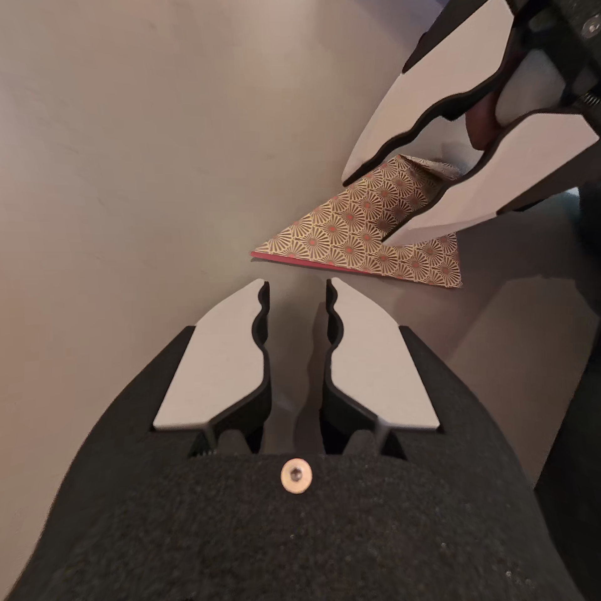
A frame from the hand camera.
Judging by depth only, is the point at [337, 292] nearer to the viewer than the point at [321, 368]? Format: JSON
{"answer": true}
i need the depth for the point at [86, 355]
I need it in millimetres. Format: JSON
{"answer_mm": 126}
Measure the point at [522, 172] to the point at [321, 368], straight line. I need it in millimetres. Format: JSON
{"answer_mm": 136}
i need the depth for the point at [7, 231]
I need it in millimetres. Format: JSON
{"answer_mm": 130}
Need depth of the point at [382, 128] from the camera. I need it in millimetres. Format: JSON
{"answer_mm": 133}
